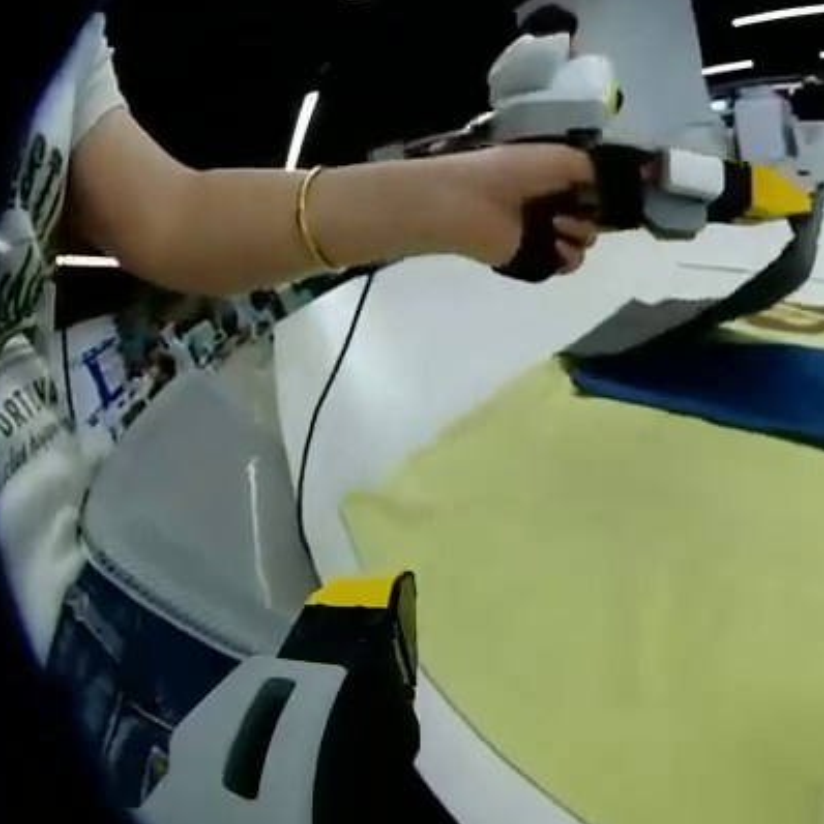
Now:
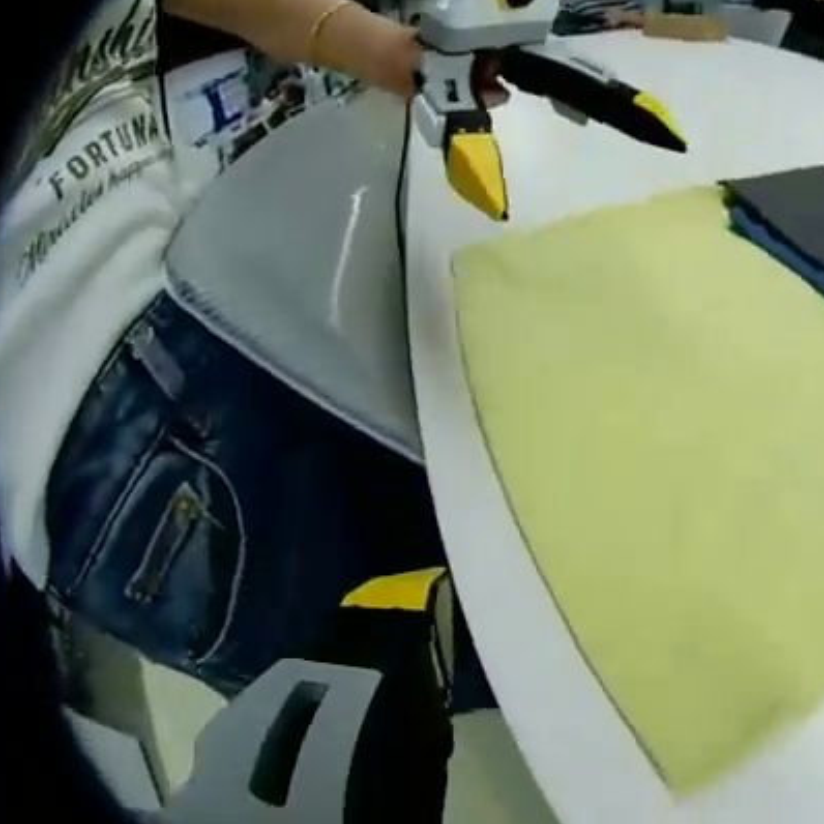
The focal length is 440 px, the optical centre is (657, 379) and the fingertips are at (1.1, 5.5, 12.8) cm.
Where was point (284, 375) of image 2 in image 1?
[224, 647]
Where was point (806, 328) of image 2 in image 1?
[682, 446]
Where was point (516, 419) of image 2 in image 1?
[444, 637]
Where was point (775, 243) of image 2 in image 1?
[621, 388]
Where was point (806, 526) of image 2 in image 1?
[746, 620]
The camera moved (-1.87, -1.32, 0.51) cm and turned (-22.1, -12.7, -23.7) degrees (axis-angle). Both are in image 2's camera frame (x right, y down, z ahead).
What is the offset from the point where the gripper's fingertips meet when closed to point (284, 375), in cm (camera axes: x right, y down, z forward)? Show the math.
In image 1: (224, 647)
Lens distortion: too large to triangulate
Depth ≈ 15.0 cm
Right of the camera ≈ -17.3 cm
Down from the camera ≈ -0.2 cm
Offset = (right, down, depth) - fingertips = (-17.3, -0.2, 15.0) - (1.1, 5.5, 12.8) = (-18.4, -5.7, 2.2) cm
Between the fingers? no
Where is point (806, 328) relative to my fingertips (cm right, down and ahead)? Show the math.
In image 1: (682, 446)
Lens distortion: too large to triangulate
Depth ≈ 26.6 cm
Right of the camera ≈ 9.4 cm
Down from the camera ≈ -3.3 cm
Offset = (right, down, depth) - fingertips = (9.4, -3.3, 26.6) - (1.1, 5.5, 12.8) = (8.3, -8.8, 13.8) cm
Between the fingers? no
